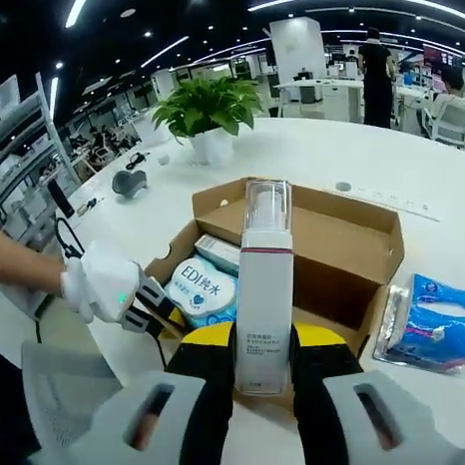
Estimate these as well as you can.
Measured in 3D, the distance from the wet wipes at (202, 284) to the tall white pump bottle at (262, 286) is 7 inches.
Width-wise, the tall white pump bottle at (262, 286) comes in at 1 inch.
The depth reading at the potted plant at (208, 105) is 22 inches.
